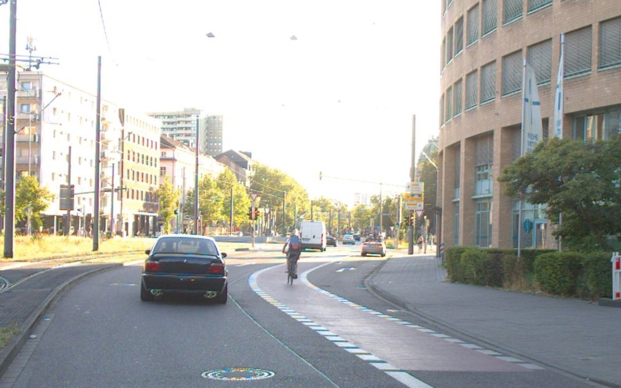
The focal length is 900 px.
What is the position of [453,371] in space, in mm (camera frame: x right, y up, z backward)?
(1588, -1873, -9915)

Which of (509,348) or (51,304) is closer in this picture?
(509,348)

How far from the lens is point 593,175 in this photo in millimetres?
21344

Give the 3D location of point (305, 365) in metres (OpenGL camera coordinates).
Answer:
(-0.06, -1.81, -9.88)

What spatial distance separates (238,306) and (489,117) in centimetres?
3262

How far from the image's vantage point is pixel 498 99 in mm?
46840

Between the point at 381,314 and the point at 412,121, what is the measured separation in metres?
61.9

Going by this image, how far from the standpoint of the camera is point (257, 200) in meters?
79.7

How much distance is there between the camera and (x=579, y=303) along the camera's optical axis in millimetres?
19421

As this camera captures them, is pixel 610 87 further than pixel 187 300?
Yes

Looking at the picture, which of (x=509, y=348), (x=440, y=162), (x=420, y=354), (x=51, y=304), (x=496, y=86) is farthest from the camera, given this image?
(x=440, y=162)

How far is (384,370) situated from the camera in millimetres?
9744

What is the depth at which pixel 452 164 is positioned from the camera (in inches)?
2266

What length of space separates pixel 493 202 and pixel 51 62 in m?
28.4

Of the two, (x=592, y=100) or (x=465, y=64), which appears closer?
(x=592, y=100)

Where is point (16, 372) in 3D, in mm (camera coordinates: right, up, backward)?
(-3026, -1746, -9136)

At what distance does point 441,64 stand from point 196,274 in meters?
45.3

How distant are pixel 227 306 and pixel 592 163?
9667 millimetres

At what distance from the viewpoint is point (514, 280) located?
24465mm

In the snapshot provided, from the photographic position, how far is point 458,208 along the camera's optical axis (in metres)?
56.6

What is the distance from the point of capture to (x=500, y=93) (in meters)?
46.8

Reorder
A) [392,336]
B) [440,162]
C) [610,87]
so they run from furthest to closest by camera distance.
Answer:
[440,162] > [610,87] > [392,336]

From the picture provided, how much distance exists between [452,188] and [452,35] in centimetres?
928
